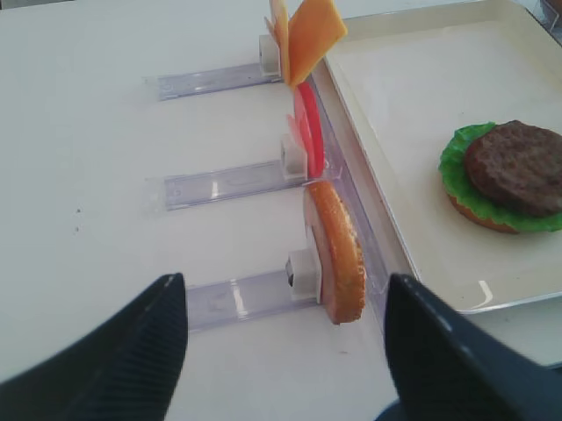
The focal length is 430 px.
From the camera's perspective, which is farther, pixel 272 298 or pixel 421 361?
pixel 272 298

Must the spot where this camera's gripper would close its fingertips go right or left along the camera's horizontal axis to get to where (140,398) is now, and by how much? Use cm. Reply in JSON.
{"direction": "left", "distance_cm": 2.9}

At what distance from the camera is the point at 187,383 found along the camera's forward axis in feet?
0.97

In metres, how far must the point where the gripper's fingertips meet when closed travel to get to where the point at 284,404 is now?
0.20

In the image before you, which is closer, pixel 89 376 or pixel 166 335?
pixel 89 376

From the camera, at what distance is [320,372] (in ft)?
0.98

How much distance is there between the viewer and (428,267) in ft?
1.13

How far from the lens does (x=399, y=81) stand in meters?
0.47

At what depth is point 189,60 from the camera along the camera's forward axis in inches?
20.03

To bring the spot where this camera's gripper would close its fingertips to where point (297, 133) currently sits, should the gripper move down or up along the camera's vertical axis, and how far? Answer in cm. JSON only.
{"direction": "up", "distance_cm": 7.7}

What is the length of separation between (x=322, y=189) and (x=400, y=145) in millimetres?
173

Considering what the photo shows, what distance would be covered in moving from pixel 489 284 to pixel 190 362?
23.0cm

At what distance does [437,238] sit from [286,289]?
0.13 meters

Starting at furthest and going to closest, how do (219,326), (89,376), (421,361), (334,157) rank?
1. (334,157)
2. (219,326)
3. (421,361)
4. (89,376)

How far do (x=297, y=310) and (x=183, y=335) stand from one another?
0.22m

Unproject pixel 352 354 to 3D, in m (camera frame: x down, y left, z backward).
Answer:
(0.115, -0.049, -0.305)

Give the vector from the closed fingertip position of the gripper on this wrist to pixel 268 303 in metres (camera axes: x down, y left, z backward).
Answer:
(0.057, 0.012, -0.206)

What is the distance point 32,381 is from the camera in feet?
0.22

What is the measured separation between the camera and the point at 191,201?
38.7 centimetres

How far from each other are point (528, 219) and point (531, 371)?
0.30 metres

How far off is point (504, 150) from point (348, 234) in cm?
18.5

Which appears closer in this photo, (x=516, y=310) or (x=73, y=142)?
(x=516, y=310)

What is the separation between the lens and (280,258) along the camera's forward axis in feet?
1.15

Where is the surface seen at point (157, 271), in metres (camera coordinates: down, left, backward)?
(0.064, 0.100, -0.347)

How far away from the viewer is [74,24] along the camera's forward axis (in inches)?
22.08

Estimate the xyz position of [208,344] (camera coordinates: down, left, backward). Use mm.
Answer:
(110, 53, -312)

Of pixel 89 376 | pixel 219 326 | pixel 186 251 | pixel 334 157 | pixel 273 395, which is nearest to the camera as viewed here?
pixel 89 376
